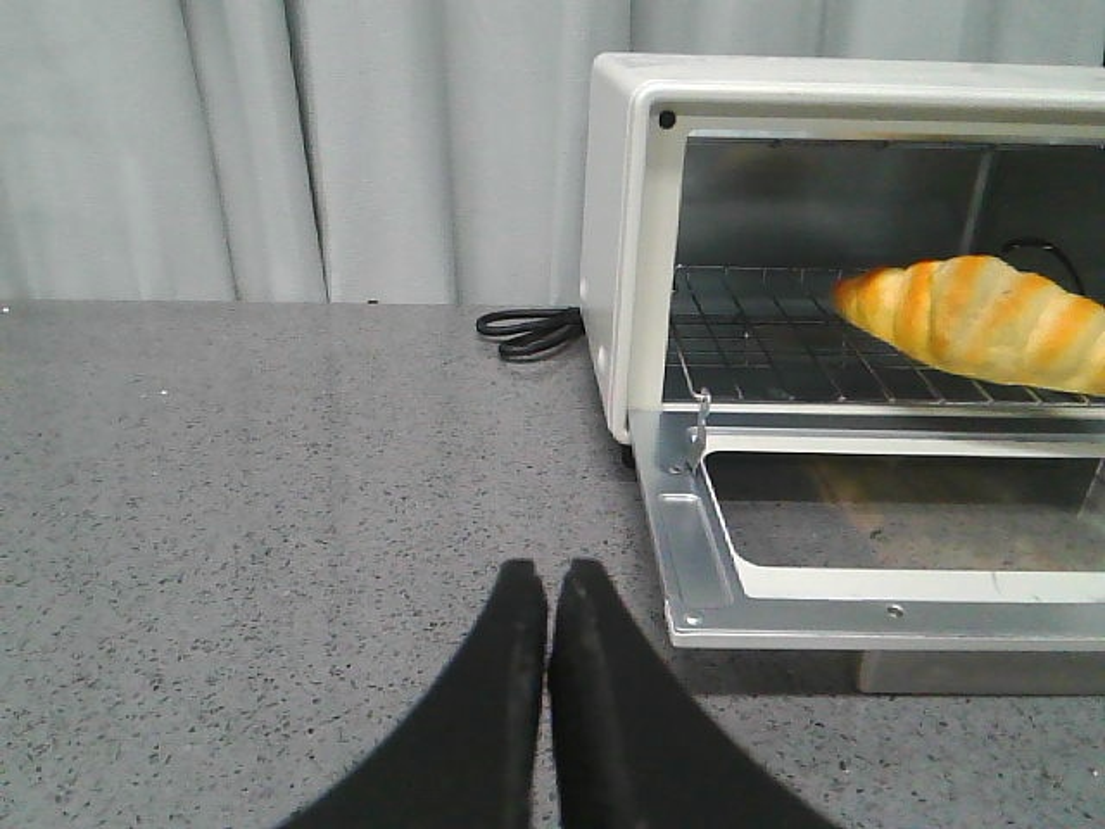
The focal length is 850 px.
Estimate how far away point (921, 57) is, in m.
0.661
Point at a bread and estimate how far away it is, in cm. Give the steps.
Position in the image: (976, 318)
Endpoints: (961, 373), (988, 257)
Span in pixels = √((988 - 961)² + (373 - 257)²) = 119 px
Actual span ≈ 5.9 cm
Distance = focal length × actual span / span in pixels = 850 × 5.9 / 119 = 42.1 cm
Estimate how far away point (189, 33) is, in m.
0.617
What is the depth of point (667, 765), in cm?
6.8
